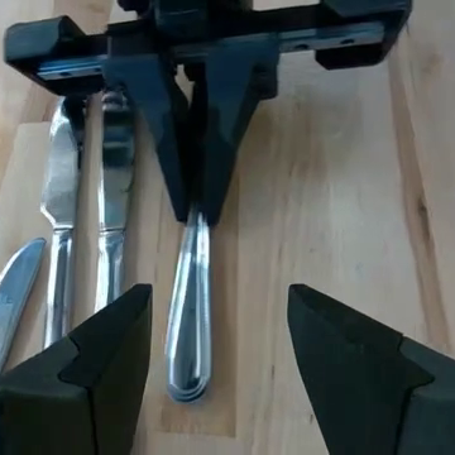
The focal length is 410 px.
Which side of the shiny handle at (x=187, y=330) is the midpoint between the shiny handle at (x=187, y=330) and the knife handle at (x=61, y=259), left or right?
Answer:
Left
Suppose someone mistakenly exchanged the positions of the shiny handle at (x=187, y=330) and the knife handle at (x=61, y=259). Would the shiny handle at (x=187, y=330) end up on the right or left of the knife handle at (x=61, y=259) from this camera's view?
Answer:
Left
